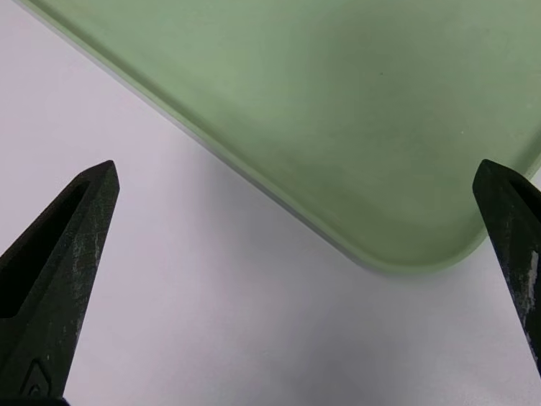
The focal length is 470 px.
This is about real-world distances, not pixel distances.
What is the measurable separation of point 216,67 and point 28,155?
0.114 meters

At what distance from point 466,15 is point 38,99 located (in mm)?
220

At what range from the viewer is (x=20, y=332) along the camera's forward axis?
7.2 centimetres

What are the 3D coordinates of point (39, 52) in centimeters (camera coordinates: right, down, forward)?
(-12.9, -8.5, 25.5)

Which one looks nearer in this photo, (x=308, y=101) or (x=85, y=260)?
(x=85, y=260)

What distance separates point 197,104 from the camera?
8.98 inches

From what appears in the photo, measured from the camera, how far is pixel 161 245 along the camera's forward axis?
225 mm

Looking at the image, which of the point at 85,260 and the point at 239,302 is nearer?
the point at 85,260

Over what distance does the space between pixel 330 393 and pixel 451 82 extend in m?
0.144

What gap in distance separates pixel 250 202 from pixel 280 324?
0.057m

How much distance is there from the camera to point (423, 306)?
19.7cm

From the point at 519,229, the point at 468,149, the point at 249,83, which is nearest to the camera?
the point at 519,229

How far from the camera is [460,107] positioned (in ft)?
0.664

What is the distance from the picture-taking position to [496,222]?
107mm

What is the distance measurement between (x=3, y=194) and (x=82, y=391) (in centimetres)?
11.3

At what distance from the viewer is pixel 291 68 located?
22.1 cm

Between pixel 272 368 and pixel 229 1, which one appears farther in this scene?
pixel 229 1

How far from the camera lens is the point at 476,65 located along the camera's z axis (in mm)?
203

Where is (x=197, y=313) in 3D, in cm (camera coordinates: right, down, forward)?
(-3.4, 5.1, 21.7)

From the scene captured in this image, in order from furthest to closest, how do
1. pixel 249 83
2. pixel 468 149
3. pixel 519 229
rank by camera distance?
pixel 249 83 → pixel 468 149 → pixel 519 229

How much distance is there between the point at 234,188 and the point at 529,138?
0.128 meters

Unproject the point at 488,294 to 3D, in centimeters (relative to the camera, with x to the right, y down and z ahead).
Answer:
(8.8, 3.7, 19.3)

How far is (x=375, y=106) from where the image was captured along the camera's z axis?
21.0 cm
